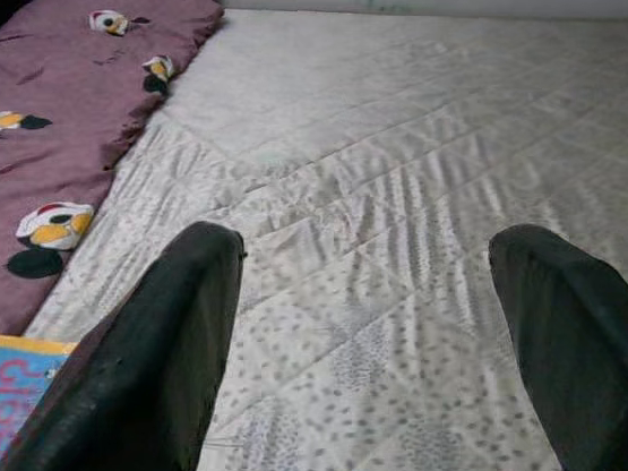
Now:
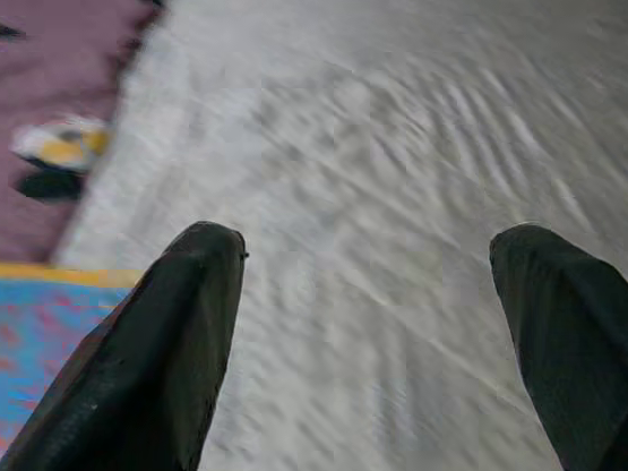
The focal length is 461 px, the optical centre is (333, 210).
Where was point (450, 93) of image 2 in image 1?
[393, 178]
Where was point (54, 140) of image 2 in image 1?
[46, 223]
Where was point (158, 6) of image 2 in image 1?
[164, 95]
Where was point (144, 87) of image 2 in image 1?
[134, 173]
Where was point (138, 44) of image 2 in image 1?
[141, 131]
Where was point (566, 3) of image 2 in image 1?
[537, 80]
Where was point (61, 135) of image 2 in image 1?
[52, 217]
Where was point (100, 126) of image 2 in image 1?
[86, 209]
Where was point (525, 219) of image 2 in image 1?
[419, 304]
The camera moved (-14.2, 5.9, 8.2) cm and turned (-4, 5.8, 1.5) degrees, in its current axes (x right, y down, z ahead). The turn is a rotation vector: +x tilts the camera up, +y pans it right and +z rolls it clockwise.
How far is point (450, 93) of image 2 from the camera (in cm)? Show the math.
Match in image 1: (393, 178)
Lens distortion: small
With the camera's turn undone = (393, 178) rotated by (4, -5.8, -1.5) degrees = (345, 145)
Shift in x = 345 - 450 = -105 px
Pixels from centre = 345 - 333 = 12 px
Depth = (focal length * move right - pixels from centre * move ahead) / shift = (461 * (-14.2) - 12 * 8.2) / (-105) = (-6546.2 - 98.4) / (-105) = -6644.6 / (-105) = 63.3 cm
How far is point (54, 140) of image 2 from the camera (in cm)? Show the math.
Match in image 1: (46, 223)
Lens distortion: small
With the camera's turn undone = (46, 223) rotated by (4, -5.8, -1.5) degrees = (-23, 199)
Shift in x = -23 - 54 = -77 px
Pixels from centre = -23 - 333 = -356 px
Depth = (focal length * move right - pixels from centre * move ahead) / shift = (461 * (-14.2) - (-356) * 8.2) / (-77) = (-6546.2 - (-2919.2)) / (-77) = -3627 / (-77) = 47.1 cm
